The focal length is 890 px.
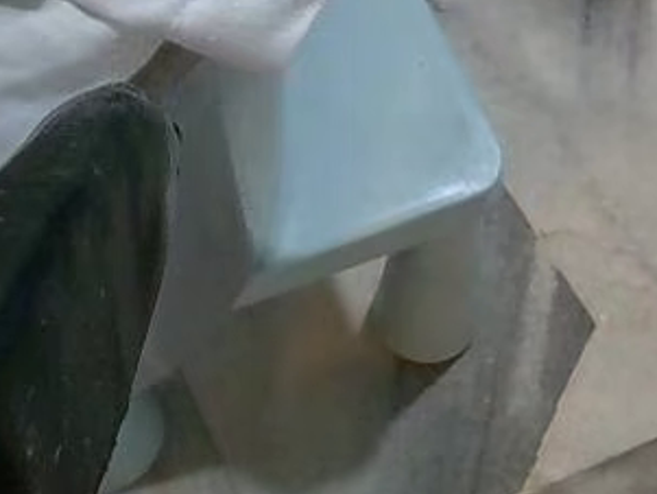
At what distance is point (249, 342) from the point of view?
2.371 feet

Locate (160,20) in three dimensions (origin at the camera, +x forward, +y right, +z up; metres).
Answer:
(0.137, -0.026, 0.035)

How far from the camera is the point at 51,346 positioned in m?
0.071

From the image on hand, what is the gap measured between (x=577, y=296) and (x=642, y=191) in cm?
12.0

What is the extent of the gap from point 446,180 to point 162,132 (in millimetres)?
365

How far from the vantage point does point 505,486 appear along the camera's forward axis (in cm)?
69.3

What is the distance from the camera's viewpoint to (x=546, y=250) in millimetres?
758

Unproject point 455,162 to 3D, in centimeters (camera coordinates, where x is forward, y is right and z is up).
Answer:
(46.5, 6.7, 4.4)

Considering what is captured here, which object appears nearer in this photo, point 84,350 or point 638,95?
point 84,350

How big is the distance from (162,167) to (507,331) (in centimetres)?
65.7

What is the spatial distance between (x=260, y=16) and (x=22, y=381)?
9.2cm

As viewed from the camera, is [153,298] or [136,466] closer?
[153,298]

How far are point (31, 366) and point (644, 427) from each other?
70.9cm

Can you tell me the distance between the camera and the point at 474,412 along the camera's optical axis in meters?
0.712

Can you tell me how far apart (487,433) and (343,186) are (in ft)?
1.069

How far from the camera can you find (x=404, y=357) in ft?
2.358

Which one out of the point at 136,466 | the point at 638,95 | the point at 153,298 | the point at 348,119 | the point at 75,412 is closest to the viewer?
the point at 75,412

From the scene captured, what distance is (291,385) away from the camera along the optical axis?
71.3cm

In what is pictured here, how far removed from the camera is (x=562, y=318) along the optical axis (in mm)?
738

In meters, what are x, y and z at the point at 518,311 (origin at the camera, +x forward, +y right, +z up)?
(0.738, 0.157, -0.053)

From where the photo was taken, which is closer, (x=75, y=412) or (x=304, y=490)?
(x=75, y=412)

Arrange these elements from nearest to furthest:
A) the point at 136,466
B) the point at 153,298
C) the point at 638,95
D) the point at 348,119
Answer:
1. the point at 153,298
2. the point at 348,119
3. the point at 136,466
4. the point at 638,95

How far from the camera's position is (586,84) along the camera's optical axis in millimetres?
813
